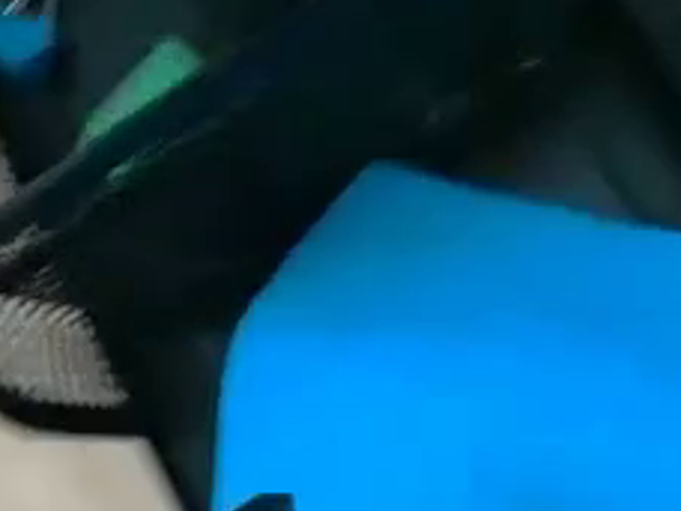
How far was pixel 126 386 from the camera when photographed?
17.0cm

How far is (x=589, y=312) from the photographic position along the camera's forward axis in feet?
0.423

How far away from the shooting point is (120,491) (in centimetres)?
17.2

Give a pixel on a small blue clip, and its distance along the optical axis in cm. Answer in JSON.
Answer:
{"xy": [10, 28], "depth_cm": 19.1}

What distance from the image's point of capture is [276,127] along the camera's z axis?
140mm

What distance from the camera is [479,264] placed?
0.141 meters

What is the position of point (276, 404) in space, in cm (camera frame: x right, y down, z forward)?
(-0.9, 2.2, 13.9)

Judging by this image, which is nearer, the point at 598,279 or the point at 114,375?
the point at 598,279

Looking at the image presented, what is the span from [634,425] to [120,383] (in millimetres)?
90

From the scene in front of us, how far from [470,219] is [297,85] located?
0.034 meters

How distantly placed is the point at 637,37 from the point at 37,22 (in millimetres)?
109

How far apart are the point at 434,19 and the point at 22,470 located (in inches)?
4.30

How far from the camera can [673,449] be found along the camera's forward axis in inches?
4.47

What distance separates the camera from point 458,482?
12.4 centimetres

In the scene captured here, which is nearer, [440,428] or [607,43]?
[440,428]

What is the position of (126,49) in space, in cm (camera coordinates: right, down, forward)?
(-3.8, -3.7, 18.6)

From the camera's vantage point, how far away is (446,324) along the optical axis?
0.134m
